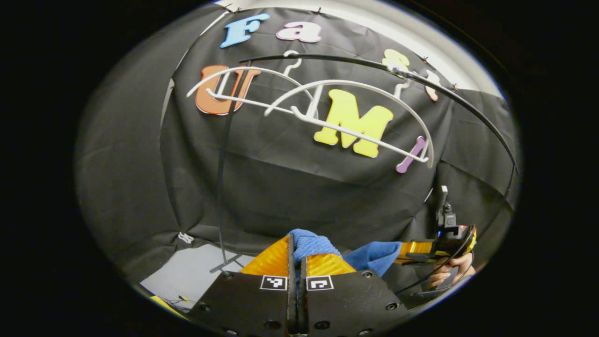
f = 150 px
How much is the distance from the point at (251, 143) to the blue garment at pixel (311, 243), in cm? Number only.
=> 58.3
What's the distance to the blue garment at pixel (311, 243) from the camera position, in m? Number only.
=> 0.107
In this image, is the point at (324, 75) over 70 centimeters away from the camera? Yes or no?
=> No
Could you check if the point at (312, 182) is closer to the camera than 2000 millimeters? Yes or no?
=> Yes
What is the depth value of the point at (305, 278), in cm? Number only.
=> 6.5
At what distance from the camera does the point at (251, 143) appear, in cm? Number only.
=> 61.2
